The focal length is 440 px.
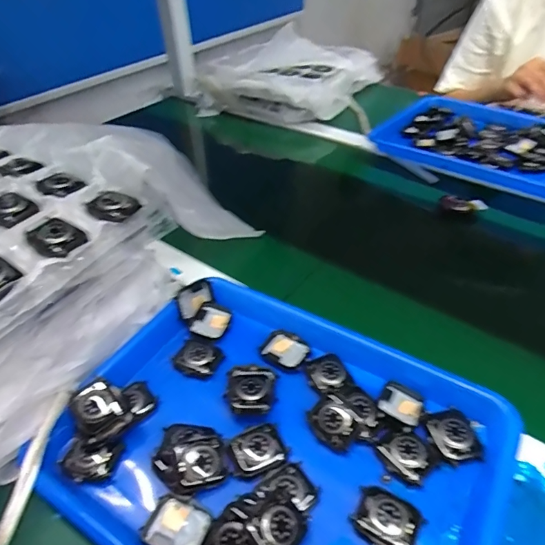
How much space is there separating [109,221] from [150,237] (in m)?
0.038

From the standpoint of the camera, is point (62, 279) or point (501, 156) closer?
point (62, 279)

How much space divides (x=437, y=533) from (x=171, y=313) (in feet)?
0.971

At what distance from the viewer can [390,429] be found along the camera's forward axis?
35.4 cm

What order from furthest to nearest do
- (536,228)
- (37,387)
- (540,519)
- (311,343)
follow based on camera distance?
(536,228), (311,343), (37,387), (540,519)

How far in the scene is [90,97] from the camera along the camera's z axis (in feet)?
4.958

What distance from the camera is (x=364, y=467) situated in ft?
1.117

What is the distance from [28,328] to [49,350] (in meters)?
0.042

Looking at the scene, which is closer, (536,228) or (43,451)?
(43,451)

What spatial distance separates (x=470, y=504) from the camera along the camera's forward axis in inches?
12.42

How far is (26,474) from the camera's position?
32.0 cm

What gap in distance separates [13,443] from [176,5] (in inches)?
32.48

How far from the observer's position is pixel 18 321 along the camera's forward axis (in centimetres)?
31.3

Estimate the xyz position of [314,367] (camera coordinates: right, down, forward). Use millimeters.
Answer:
(39, 88, 403)

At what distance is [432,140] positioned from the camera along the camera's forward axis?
2.357ft

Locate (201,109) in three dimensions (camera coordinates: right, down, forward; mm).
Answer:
(-148, -338, 901)

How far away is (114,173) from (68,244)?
9.7 centimetres

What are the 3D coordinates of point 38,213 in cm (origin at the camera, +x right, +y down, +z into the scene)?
(-20.3, -5.1, 37.7)

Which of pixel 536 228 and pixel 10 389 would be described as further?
pixel 536 228

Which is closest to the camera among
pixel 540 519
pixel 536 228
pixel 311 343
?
pixel 540 519

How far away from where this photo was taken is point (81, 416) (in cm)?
35.3

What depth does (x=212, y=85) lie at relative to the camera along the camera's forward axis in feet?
2.729

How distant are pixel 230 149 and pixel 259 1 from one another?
2.845ft
